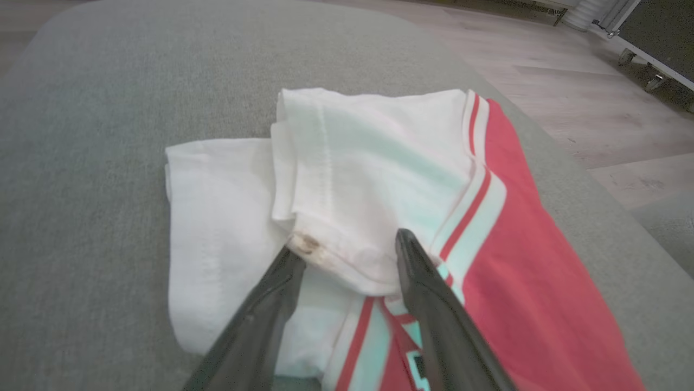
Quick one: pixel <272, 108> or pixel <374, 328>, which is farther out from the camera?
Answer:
Pixel <272, 108>.
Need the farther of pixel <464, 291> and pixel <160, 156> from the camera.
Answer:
Pixel <160, 156>.
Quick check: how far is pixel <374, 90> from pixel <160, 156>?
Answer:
0.165 m.
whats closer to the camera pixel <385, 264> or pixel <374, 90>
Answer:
Pixel <385, 264>.
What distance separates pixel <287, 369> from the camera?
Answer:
0.092 m.
